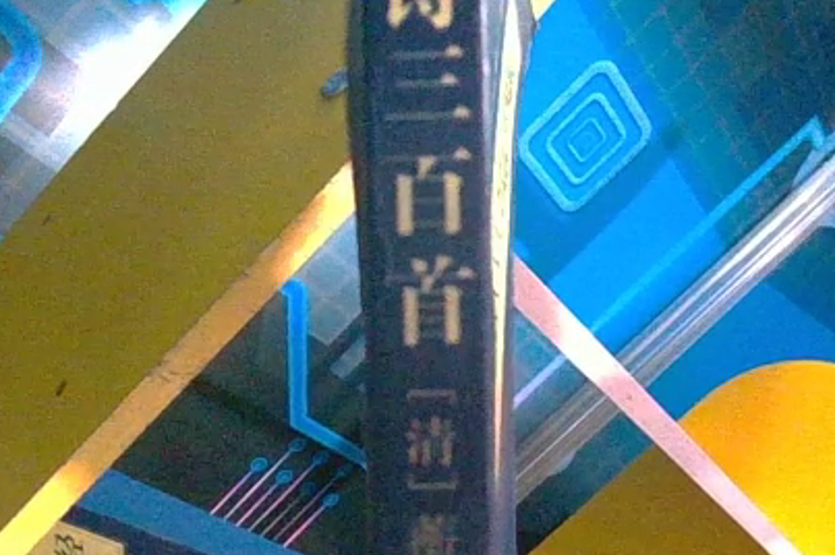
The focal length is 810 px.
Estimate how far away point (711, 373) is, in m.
0.894
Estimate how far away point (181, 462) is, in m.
0.779
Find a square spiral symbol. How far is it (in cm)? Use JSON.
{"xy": [595, 127], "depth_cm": 74.0}
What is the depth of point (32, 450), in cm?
25.6
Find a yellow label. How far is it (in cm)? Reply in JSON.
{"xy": [69, 549], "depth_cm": 35.7}
